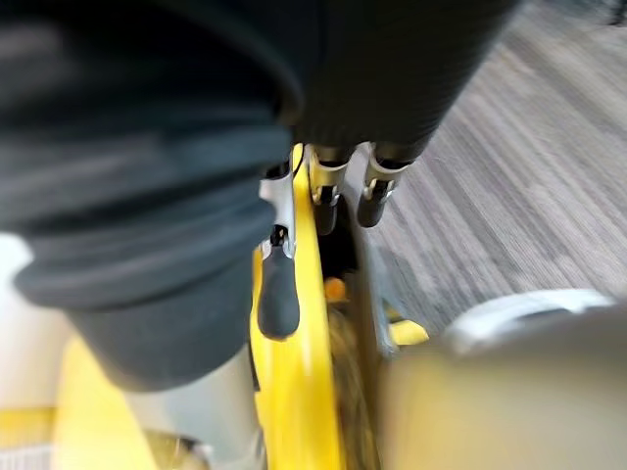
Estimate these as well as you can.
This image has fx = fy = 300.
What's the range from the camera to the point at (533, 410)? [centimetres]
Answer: 9.7
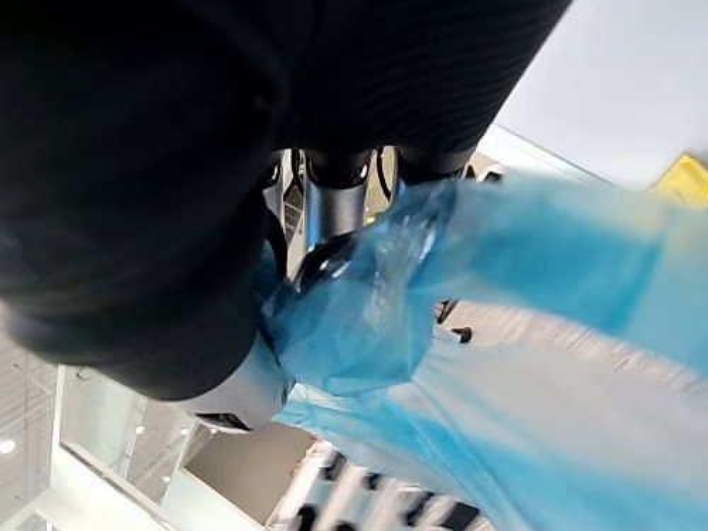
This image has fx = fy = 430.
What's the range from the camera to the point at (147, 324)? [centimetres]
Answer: 6.3
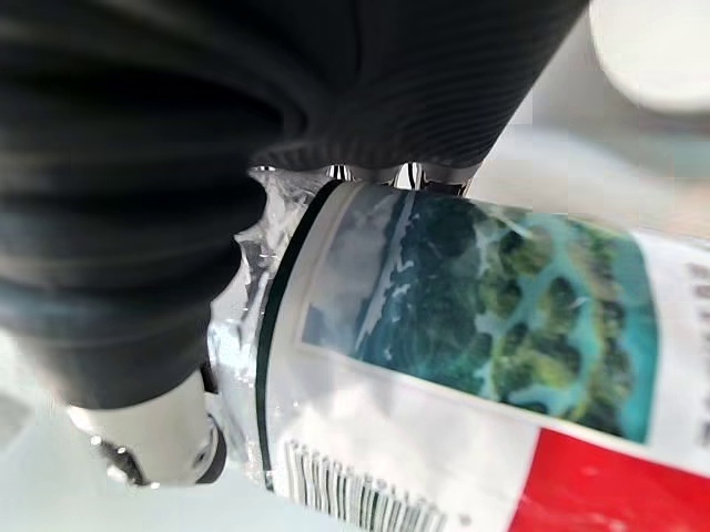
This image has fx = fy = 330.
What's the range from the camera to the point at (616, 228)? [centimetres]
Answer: 7.3
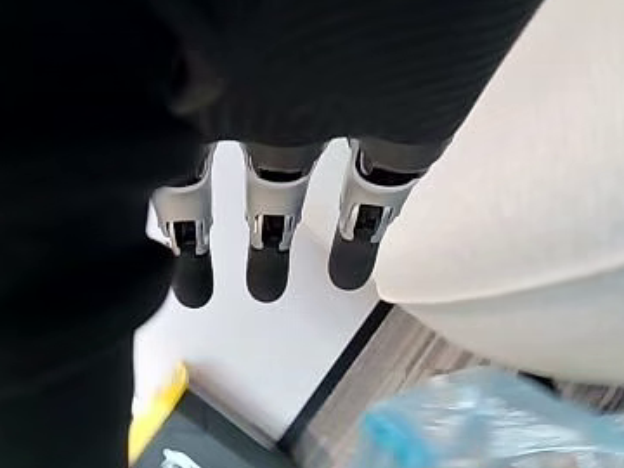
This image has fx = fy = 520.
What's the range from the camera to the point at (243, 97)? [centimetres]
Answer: 7.1
